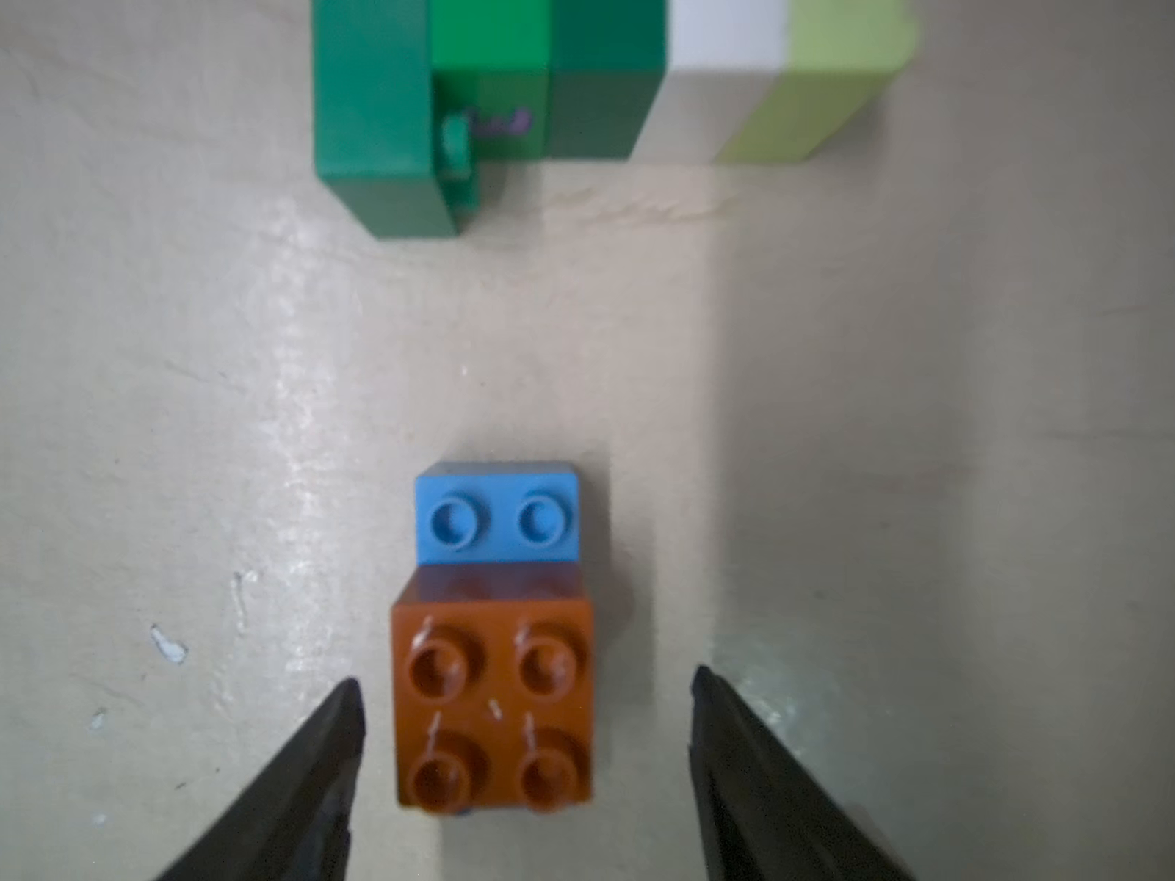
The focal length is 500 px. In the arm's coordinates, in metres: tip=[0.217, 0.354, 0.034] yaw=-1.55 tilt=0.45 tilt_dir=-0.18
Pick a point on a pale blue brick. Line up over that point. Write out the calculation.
Pale blue brick: at (496, 520)
Going straight down, the gripper lands at: (533, 718)
Error right in the picture ≈ -0.007 m
Error up in the picture ≈ 0.035 m
Picture right, in the arm's axes = (cos(yaw), sin(yaw)) = (cos(-1.55), sin(-1.55)) = (0.021, -1.000)
Picture up, in the arm's axes = (-sin(yaw), cos(yaw)) = (1.000, 0.021)
Move = error right × picture right + error up × picture up = -0.007 × (0.021, -1.000) + 0.035 × (1.000, 0.021) = (0.035, 0.008) m
Target = tip + move = (0.217, 0.354) + (0.035, 0.008) = (0.252, 0.362) m
Distance to move = √(0.035² + 0.008²) = 0.036 m
Lined up already (within 0.02 m)? 0.036 ≥ 0.02, so no
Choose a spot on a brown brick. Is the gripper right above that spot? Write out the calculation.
Brown brick: at (494, 700)
Going straight down, the gripper lands at: (533, 718)
Error right in the picture ≈ -0.009 m
Error up in the picture ≈ 0.012 m
Picture right, in the arm's axes = (cos(yaw), sin(yaw)) = (cos(-1.55), sin(-1.55)) = (0.021, -1.000)
Picture up, in the arm's axes = (-sin(yaw), cos(yaw)) = (1.000, 0.021)
Move = error right × picture right + error up × picture up = -0.009 × (0.021, -1.000) + 0.012 × (1.000, 0.021) = (0.012, 0.009) m
Target = tip + move = (0.217, 0.354) + (0.012, 0.009) = (0.229, 0.363) m
Distance to move = √(0.012² + 0.009²) = 0.015 m
Lined up (within 0.02 m)? 0.015 < 0.02, so yes
